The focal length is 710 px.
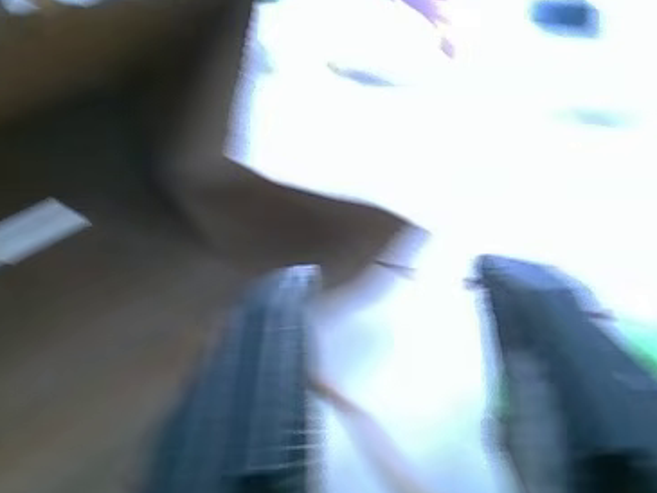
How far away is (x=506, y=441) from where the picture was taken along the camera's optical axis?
0.270 feet

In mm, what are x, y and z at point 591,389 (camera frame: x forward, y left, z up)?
(70, -26, -14)

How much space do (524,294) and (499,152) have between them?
33.0cm

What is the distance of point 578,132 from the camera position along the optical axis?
0.402m

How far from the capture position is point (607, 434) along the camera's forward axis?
0.215ft

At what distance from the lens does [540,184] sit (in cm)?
36.0

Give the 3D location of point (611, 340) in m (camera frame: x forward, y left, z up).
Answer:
(0.077, -0.030, -0.010)

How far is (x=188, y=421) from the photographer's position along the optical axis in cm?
6.9

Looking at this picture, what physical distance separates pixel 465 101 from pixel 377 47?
7.3 centimetres

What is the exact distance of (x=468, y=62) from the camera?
520mm

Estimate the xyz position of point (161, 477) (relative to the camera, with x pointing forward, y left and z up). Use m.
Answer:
(0.064, 0.015, -0.021)

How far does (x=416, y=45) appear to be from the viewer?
48.8cm

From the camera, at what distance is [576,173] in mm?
364

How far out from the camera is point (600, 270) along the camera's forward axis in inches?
11.23
